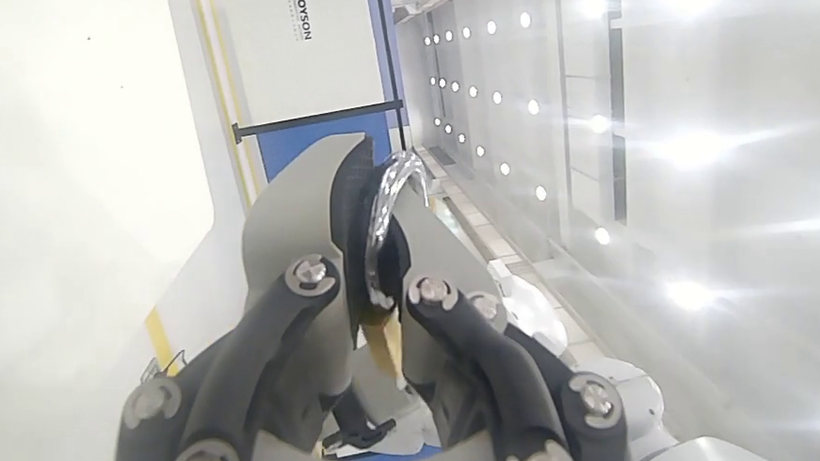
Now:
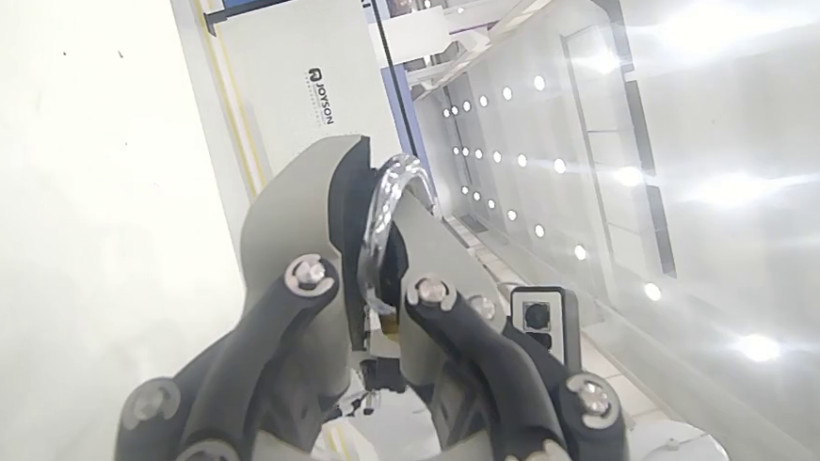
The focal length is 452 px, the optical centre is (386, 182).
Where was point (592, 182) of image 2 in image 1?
[562, 126]
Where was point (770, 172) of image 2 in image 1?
[732, 135]
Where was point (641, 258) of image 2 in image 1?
[597, 204]
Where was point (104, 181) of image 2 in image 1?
[69, 85]
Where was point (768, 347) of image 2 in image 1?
[699, 297]
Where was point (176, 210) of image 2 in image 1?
[147, 122]
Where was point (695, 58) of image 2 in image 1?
[682, 13]
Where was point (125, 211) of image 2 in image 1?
[93, 120]
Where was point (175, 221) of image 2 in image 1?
[146, 134]
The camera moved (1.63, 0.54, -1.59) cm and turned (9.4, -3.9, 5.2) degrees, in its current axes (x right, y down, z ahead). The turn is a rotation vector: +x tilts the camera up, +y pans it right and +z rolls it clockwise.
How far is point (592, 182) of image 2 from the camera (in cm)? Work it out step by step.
In image 1: (562, 126)
Lens distortion: small
Corrected for the turn = (562, 126) rotated by (-9.4, 3.9, -5.2) degrees = (594, 182)
Parallax in x = 594 - 592 = 2 px, too small to triangulate
Estimated depth ≈ 650.7 cm
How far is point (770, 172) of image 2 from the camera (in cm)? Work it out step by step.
In image 1: (732, 135)
Lens distortion: too large to triangulate
Estimated depth ≈ 385.3 cm
